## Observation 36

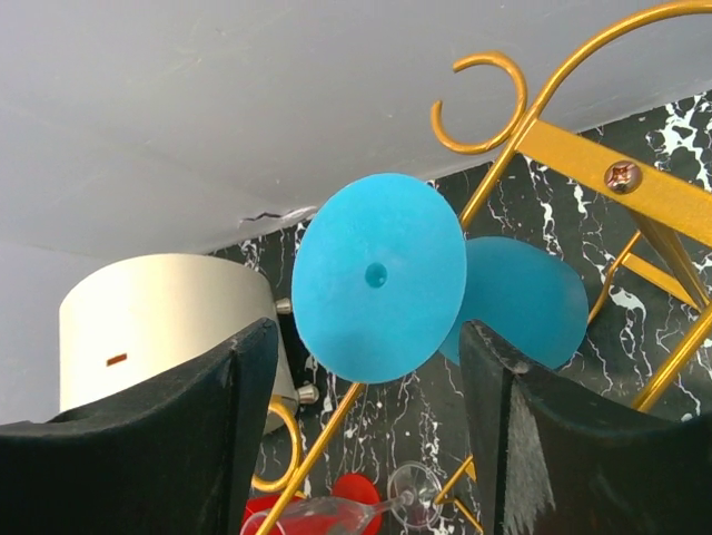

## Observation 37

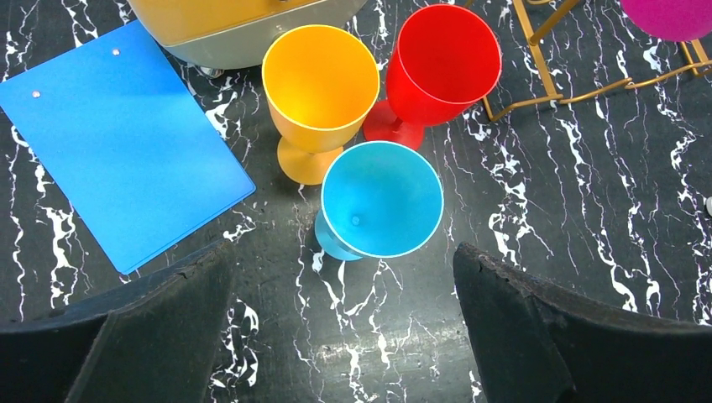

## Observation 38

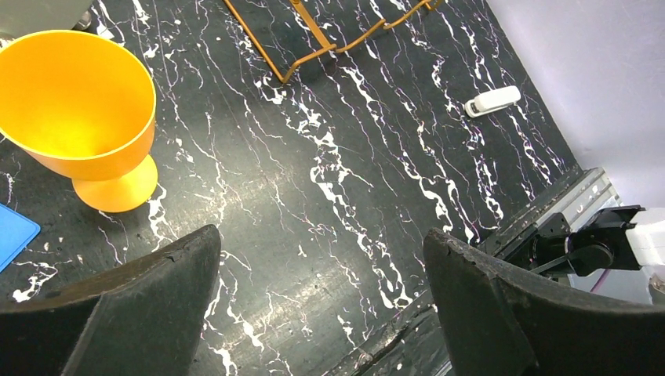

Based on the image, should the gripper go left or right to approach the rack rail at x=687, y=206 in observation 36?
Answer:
Right
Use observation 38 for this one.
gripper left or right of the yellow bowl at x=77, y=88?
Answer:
Right
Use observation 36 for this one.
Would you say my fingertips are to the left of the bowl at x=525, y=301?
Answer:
Yes
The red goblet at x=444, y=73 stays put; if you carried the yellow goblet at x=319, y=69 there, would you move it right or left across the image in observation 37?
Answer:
Right
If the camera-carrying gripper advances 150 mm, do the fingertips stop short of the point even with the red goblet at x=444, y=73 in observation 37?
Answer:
Yes
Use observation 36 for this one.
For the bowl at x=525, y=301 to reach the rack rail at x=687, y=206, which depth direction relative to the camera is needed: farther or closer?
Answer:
Closer
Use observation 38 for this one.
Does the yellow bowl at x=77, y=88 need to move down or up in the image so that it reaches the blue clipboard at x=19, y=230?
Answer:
Down
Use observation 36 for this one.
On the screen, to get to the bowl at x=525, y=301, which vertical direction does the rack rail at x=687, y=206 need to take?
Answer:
Down
